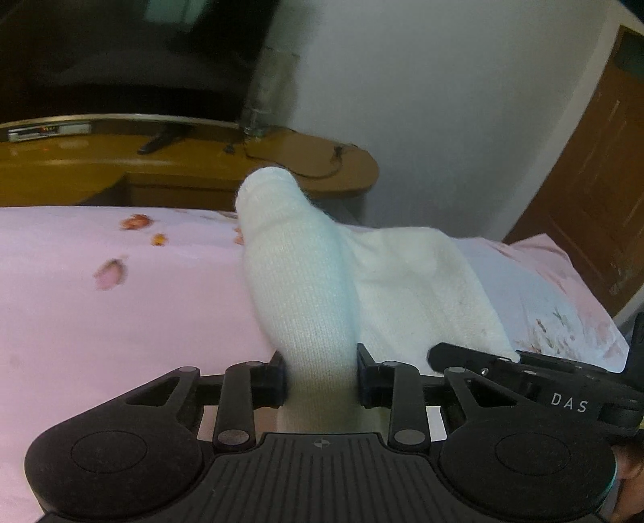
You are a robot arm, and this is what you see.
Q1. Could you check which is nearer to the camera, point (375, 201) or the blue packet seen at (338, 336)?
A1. Not in the image.

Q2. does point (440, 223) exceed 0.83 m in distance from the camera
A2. Yes.

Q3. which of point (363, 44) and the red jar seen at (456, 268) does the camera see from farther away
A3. Red jar not found.

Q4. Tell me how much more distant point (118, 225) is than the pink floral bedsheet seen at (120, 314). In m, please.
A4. 0.079 m.

